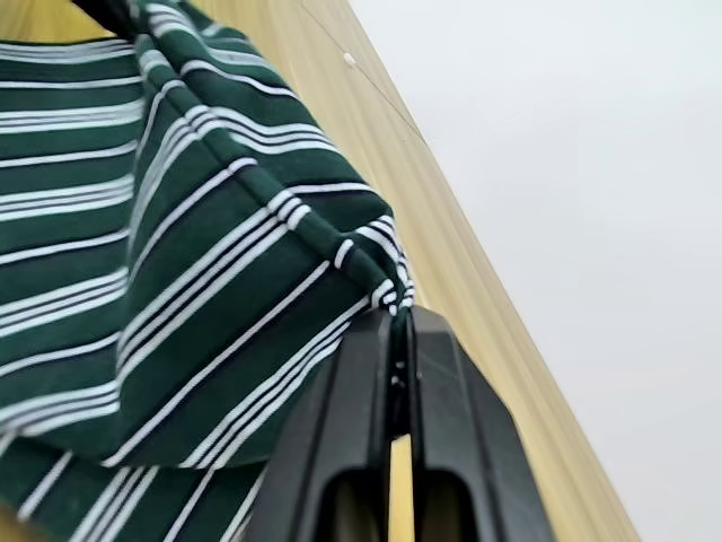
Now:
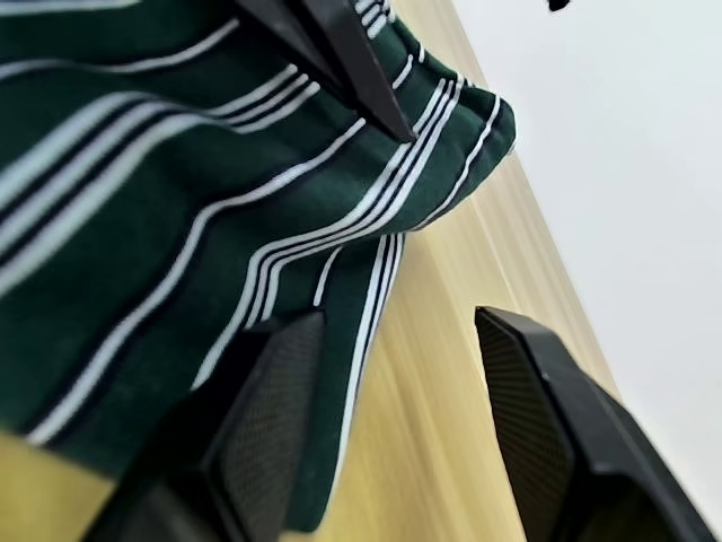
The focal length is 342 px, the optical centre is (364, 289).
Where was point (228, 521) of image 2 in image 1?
on the gripper
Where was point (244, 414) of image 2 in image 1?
on the gripper
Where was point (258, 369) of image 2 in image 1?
on the gripper
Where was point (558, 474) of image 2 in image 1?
on the gripper
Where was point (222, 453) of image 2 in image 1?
on the gripper
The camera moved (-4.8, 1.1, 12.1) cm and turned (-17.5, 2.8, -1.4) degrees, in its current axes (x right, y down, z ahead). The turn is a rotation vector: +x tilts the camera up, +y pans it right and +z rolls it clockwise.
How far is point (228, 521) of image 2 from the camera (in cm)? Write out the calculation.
Same point in image 1: it moves with the camera, so can't triangulate
Depth by eye ≈ 5.6 cm
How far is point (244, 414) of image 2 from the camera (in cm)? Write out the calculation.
Same point in image 1: it moves with the camera, so can't triangulate
Depth by eye ≈ 5.9 cm
